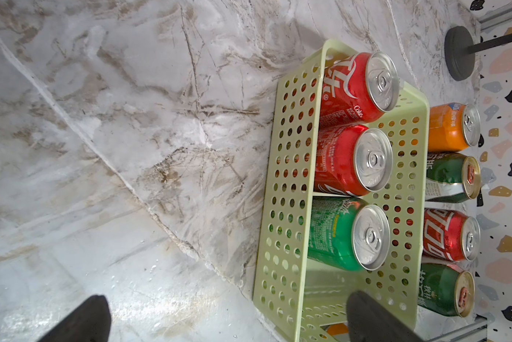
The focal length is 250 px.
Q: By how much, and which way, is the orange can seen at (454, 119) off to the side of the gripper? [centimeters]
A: 30.0 centimeters to the right.
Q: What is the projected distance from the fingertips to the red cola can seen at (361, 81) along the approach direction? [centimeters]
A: About 17.4 centimeters.
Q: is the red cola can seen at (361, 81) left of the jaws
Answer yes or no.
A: No.
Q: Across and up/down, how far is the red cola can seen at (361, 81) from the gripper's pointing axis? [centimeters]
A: 12.5 centimeters to the right; 5.0 centimeters up.
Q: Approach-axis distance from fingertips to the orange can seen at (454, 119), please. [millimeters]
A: About 253 millimeters.
